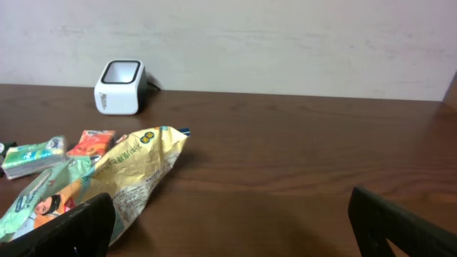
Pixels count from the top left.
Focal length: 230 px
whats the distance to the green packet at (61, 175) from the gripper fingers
275 mm

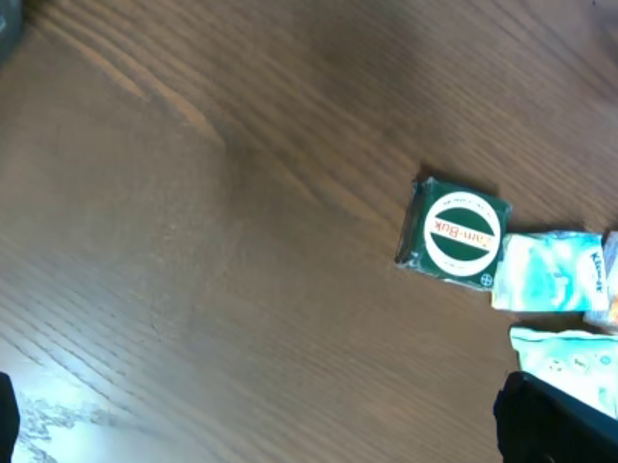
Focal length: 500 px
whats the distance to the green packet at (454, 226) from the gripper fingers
273 mm

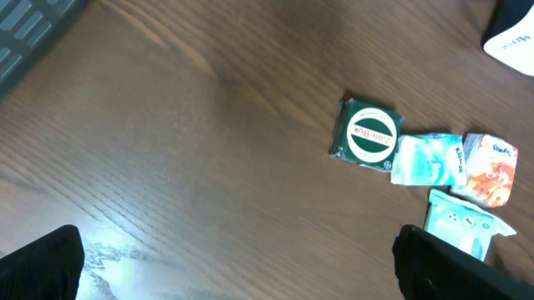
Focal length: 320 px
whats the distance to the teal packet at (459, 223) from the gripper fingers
355 mm

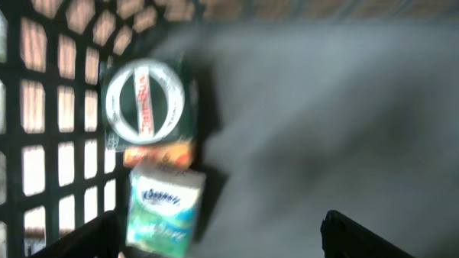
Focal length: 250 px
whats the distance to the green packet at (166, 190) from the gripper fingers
99 mm

